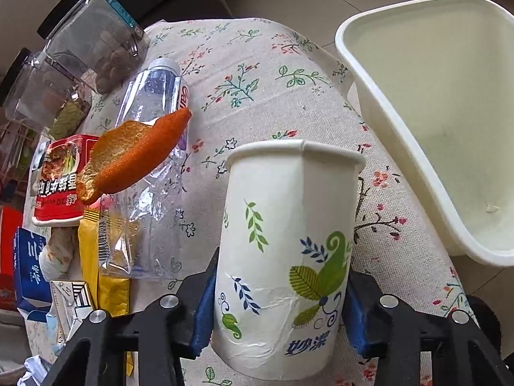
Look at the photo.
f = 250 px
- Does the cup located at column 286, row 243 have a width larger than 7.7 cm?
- no
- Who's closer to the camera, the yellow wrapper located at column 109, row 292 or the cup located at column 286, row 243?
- the cup
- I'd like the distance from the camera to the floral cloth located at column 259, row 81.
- 17.8 cm
